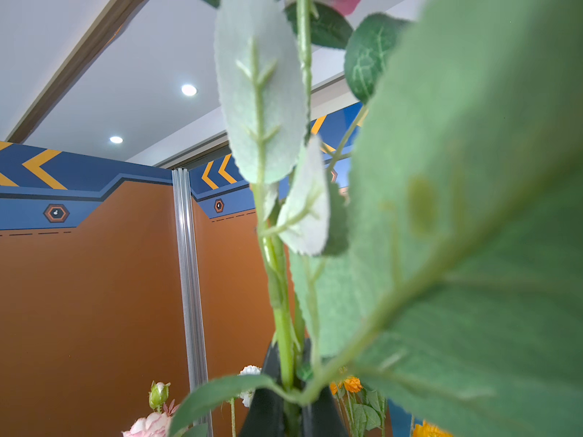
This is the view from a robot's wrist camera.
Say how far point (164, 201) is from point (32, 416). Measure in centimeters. 55.4 cm
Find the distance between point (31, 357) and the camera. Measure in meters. 0.545 m
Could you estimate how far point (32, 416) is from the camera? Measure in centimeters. 53.7 cm
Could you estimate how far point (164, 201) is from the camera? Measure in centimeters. 84.0 cm
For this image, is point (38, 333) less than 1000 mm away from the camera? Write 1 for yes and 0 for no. 1
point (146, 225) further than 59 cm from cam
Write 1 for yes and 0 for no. 1
